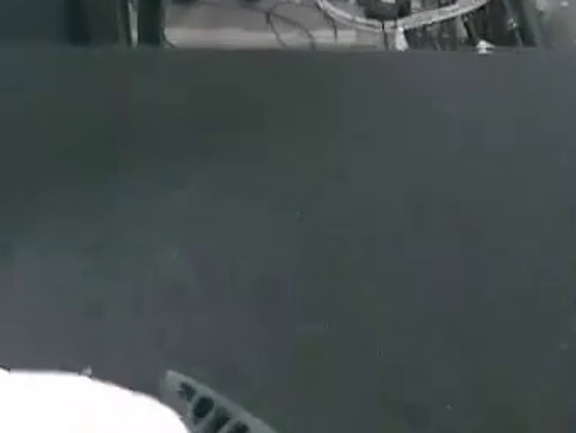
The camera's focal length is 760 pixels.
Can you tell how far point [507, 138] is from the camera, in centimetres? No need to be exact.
37 cm
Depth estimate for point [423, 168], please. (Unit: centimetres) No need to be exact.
36 cm
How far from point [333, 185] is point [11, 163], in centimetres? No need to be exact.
15 cm
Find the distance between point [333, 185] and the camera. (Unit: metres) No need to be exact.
0.35 m
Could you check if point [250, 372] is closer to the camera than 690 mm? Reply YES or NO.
YES
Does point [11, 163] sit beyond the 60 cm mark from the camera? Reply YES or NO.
NO
